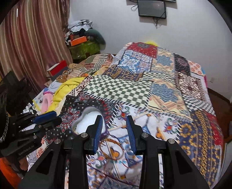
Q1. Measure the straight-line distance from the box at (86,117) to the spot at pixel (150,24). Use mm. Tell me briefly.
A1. Just about 1435 mm.

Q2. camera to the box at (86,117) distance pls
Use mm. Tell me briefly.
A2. 250 mm.

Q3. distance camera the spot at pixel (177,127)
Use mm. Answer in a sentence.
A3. It's about 191 mm away.

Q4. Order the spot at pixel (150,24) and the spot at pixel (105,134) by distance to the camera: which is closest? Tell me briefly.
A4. Should be the spot at pixel (105,134).

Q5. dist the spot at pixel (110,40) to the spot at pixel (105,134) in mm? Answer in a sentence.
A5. It's about 1653 mm.

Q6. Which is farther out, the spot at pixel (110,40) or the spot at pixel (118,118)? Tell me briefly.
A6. The spot at pixel (110,40), I'd say.

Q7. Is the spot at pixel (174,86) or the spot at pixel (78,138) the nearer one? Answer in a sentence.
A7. It looks like the spot at pixel (78,138) is nearer.

